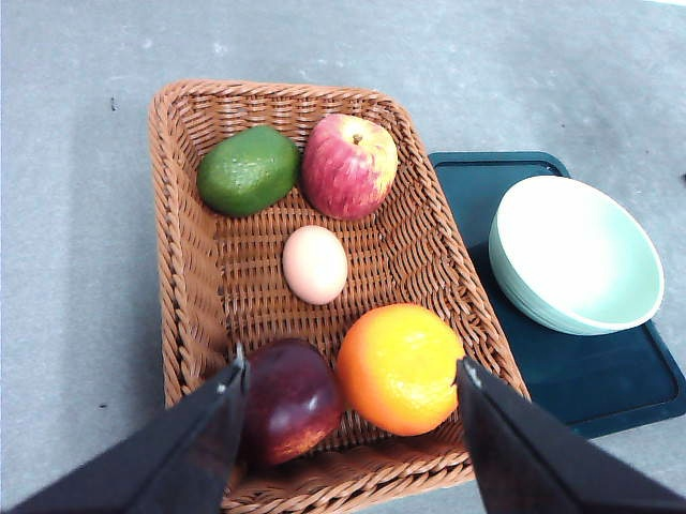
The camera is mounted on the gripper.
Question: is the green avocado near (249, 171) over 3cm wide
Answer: yes

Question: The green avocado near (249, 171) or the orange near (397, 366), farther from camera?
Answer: the green avocado

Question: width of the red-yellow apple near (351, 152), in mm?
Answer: 66mm or so.

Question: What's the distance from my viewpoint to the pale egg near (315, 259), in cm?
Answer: 32.2cm.

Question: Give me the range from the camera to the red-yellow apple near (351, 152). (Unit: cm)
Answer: I'd say 33.6cm.

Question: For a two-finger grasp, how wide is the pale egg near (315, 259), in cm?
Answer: Around 4.3cm across.

